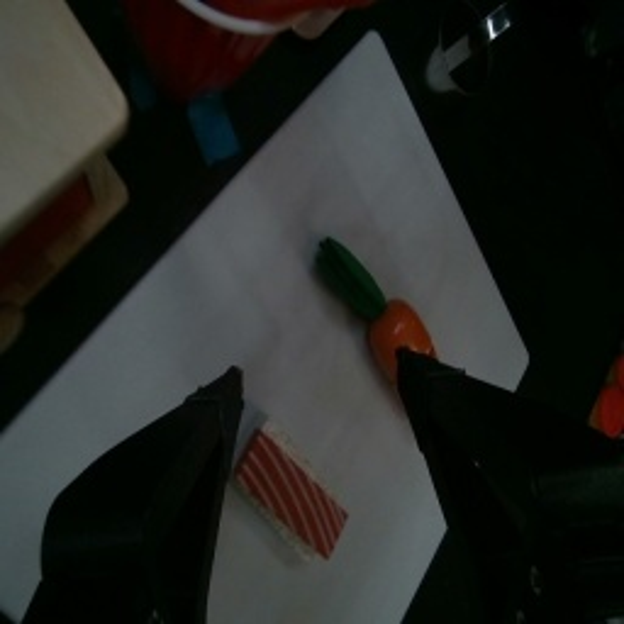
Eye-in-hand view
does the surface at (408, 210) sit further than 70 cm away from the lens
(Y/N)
N

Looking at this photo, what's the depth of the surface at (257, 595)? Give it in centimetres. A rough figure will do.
The camera is 23 cm from the surface at (257, 595).

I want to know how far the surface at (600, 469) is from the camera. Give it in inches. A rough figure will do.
The depth is 3 in.

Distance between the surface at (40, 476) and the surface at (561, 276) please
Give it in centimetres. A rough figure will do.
Around 40 cm, point to point.

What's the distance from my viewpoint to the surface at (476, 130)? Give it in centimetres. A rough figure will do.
The depth is 30 cm.

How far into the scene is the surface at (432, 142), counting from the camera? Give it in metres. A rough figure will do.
0.28 m from the camera.

